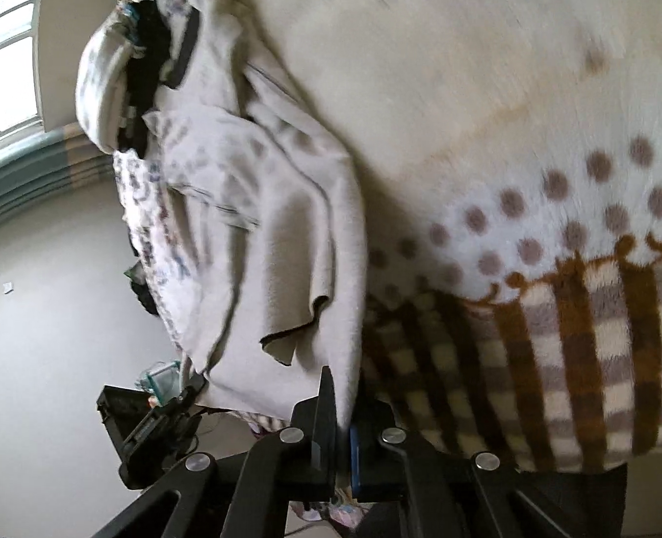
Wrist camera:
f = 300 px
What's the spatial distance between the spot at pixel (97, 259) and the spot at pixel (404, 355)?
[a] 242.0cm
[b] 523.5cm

a

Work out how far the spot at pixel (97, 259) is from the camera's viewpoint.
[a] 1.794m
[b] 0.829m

a

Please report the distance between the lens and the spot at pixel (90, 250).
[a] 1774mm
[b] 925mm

a

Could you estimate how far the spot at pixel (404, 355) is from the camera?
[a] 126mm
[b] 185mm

b

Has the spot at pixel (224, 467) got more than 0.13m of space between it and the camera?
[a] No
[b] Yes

a

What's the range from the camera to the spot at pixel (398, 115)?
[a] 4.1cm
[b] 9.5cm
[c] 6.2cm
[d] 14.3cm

d

